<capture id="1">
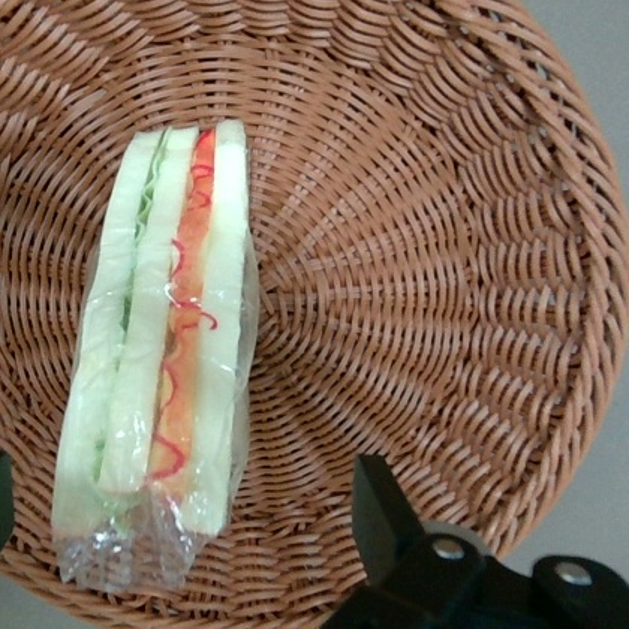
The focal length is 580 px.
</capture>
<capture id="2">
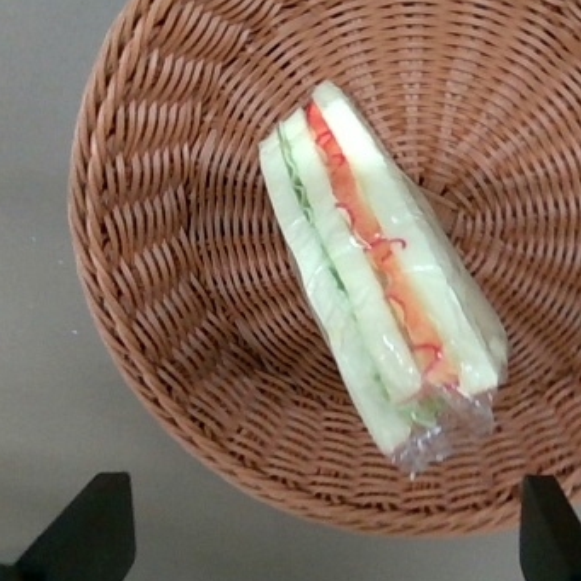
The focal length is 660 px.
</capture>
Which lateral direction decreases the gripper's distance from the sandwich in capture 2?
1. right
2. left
1
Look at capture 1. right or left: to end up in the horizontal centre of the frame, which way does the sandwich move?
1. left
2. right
2
